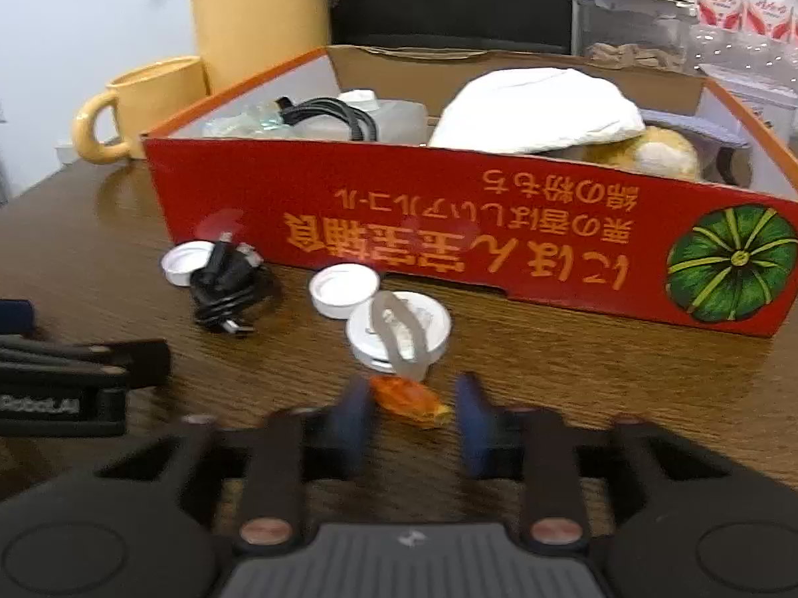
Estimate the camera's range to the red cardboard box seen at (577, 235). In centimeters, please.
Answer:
18.4 centimeters
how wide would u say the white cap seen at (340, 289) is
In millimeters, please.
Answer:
30 millimeters
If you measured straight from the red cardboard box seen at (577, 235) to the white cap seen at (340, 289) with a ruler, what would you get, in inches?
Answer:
4.0 inches
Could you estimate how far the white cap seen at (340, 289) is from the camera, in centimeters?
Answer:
21.4 centimeters
